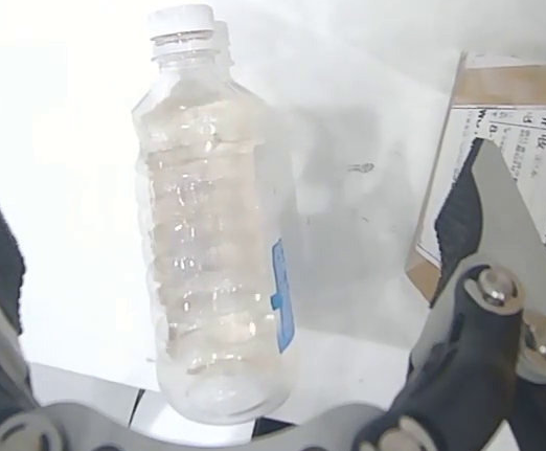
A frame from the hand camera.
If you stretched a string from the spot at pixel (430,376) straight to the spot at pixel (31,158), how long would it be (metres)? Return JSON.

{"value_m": 0.238}

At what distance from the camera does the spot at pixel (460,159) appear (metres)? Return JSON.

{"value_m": 0.240}

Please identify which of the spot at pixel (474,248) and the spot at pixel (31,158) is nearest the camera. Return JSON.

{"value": "spot at pixel (474,248)"}

